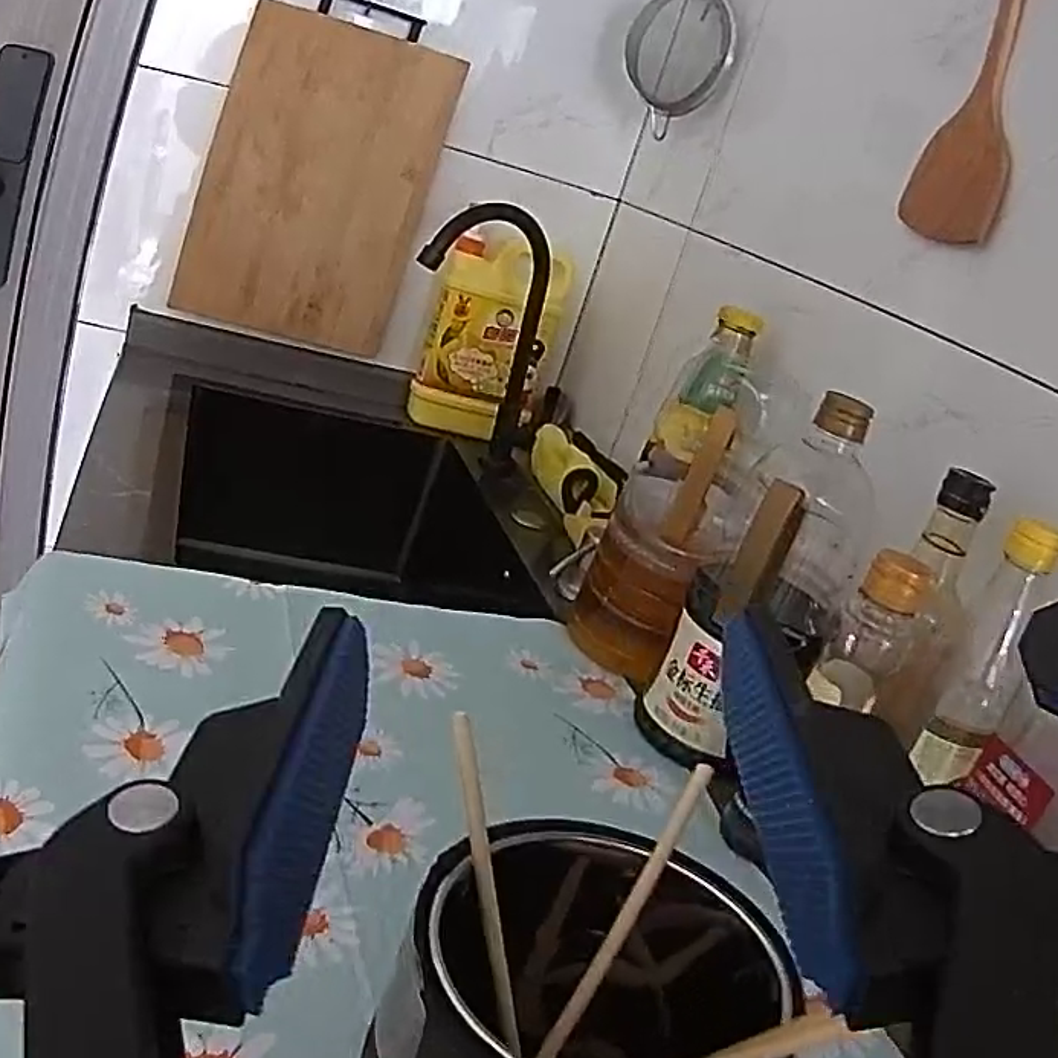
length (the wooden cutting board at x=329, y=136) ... 359 mm.
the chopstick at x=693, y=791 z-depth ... 259 mm.
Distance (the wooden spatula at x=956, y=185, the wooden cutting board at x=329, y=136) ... 672 mm.
